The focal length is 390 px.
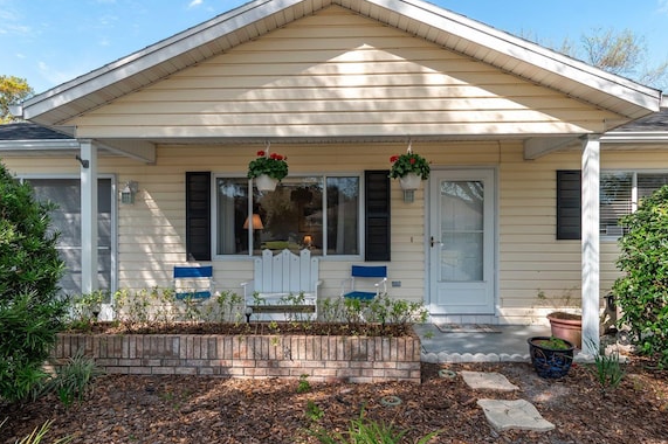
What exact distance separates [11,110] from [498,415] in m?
5.27

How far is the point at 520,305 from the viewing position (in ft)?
18.8

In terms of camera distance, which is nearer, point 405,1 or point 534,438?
point 534,438

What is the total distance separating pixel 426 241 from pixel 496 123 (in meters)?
2.16

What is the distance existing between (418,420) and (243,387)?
4.81 feet

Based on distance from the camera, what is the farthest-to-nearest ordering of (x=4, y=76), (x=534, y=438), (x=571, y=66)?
1. (x=4, y=76)
2. (x=571, y=66)
3. (x=534, y=438)

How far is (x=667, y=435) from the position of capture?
9.03 feet

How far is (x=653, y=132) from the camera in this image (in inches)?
201

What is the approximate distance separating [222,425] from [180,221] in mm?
3826

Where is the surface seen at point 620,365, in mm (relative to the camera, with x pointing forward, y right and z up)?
(4005, 2929, -1468)

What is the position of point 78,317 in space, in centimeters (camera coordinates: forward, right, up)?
(393, -263, -98)

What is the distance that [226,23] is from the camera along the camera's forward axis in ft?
12.6

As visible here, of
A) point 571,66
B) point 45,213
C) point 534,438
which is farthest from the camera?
point 571,66

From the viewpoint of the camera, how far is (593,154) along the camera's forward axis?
13.6 feet

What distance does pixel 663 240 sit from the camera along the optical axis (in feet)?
12.1

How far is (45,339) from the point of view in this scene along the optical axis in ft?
9.05

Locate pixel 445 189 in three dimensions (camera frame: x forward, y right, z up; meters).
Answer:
(5.84, 1.65, 0.48)

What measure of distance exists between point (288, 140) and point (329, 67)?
1.10 metres

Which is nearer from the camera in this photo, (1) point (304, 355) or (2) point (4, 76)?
(1) point (304, 355)

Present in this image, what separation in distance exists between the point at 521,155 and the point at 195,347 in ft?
16.5

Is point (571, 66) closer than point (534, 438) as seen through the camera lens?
No

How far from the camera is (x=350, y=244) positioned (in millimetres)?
5844

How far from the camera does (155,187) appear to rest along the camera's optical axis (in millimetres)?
5831
